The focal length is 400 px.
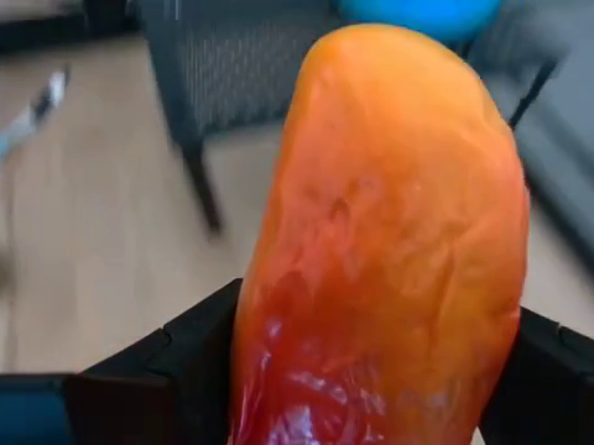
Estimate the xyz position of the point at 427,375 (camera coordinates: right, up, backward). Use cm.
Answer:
(2.1, -2.5, -6.5)

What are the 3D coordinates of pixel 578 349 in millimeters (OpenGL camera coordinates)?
(46, -21, -63)

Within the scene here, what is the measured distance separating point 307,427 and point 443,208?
0.142 feet

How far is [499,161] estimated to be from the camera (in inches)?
2.57

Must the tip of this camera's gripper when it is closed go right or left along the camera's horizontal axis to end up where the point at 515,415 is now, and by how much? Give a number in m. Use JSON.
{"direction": "right", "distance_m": 0.027}

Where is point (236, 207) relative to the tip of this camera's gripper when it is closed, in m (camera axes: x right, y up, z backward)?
(-0.071, 0.034, -0.282)

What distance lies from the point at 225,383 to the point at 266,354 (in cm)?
1.5

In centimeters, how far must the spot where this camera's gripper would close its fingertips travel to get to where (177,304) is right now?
26.2

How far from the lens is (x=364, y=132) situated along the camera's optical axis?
6.8cm

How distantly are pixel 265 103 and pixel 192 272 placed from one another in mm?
166

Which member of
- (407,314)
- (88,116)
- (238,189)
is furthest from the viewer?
(88,116)

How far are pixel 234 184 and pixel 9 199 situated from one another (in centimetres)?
21.5

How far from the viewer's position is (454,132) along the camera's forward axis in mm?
65

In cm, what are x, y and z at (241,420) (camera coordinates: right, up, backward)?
(-1.0, -3.6, -7.2)

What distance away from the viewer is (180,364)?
0.061 metres

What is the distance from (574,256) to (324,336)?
40.7 centimetres

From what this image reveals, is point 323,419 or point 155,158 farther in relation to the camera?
point 155,158

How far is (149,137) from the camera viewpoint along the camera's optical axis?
0.431 metres

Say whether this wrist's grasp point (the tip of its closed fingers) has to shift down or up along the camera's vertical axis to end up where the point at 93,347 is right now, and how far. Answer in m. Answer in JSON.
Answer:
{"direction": "down", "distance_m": 0.081}

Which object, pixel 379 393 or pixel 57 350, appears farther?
pixel 57 350

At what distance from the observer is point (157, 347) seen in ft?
0.215

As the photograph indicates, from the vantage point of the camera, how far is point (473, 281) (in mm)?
65

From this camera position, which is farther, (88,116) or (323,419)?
(88,116)

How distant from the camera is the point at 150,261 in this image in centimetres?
35.8

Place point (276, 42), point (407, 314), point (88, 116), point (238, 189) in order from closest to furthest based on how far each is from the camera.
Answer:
point (407, 314)
point (276, 42)
point (238, 189)
point (88, 116)

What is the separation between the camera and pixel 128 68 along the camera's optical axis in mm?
487

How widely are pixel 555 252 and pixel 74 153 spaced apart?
1.617ft
